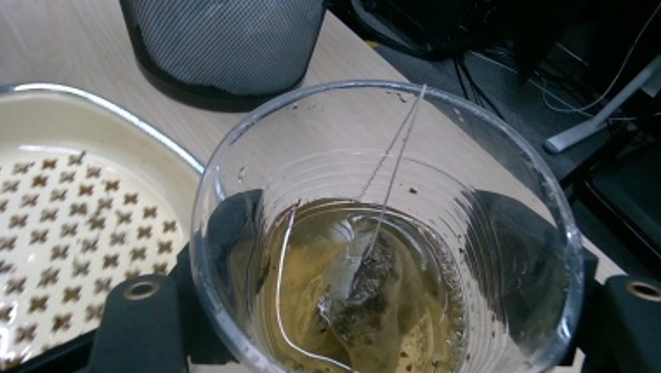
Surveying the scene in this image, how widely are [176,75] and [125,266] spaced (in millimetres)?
262

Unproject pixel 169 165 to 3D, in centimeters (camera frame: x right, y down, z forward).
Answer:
(-7.7, -1.0, 18.0)

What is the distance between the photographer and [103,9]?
43.9 centimetres

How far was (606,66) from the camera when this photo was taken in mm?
1753

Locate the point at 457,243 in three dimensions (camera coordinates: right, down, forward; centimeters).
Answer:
(4.4, 2.0, 13.1)

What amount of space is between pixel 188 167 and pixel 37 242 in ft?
0.229

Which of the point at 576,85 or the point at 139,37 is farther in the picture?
the point at 576,85

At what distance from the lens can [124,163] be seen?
0.630ft

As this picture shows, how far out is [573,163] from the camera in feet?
5.012

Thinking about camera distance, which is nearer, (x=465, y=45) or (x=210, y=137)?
(x=210, y=137)

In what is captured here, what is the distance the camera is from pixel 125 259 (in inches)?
6.49

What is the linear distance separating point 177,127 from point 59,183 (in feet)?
0.598

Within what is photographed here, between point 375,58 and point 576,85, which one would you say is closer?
point 375,58

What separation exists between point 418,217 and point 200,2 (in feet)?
0.869

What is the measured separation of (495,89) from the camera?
68.56 inches

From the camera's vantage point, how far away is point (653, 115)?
28.97 inches

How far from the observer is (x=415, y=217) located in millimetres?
148
